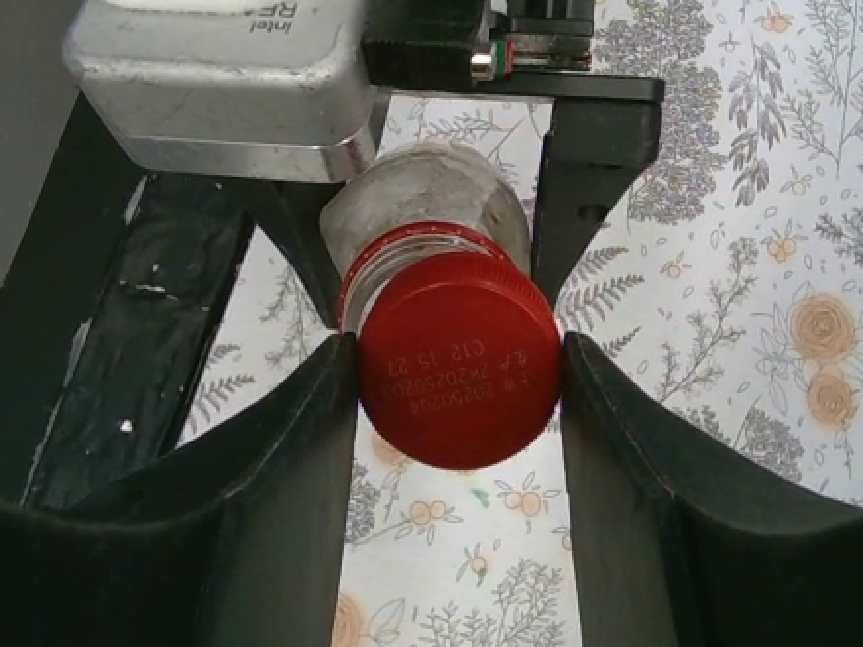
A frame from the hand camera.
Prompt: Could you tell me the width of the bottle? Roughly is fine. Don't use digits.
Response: three centimetres

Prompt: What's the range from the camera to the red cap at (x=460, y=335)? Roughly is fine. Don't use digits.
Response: fourteen centimetres

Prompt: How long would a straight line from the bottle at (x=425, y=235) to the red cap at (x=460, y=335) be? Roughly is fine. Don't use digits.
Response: three centimetres

